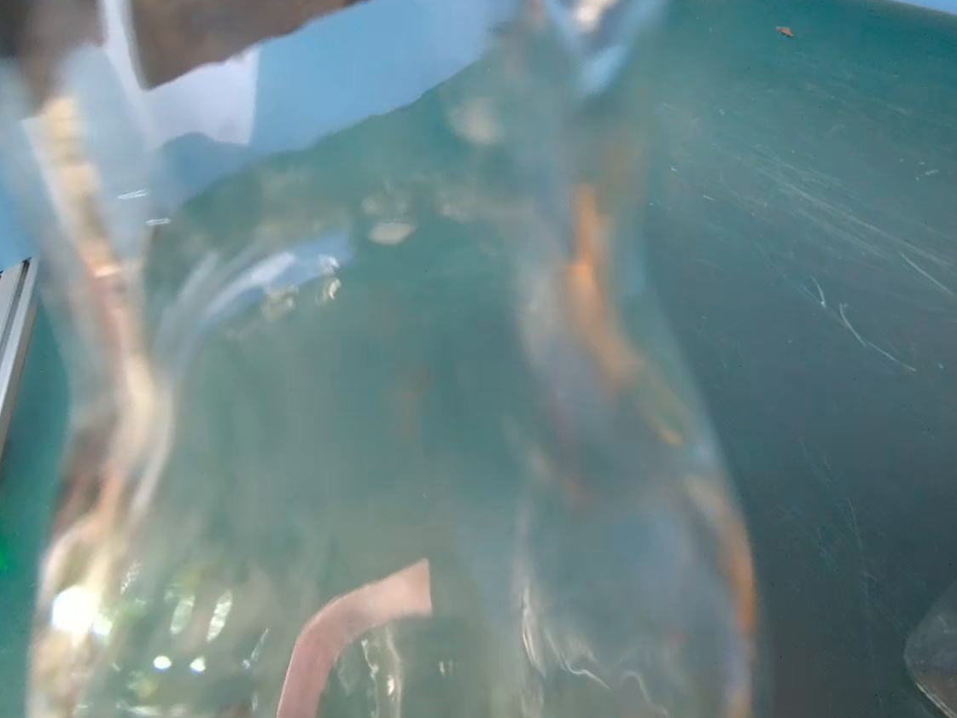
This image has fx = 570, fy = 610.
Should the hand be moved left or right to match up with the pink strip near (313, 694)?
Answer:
left
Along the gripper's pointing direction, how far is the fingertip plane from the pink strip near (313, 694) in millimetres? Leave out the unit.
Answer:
91
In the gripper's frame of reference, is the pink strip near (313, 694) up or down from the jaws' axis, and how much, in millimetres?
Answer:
124 down
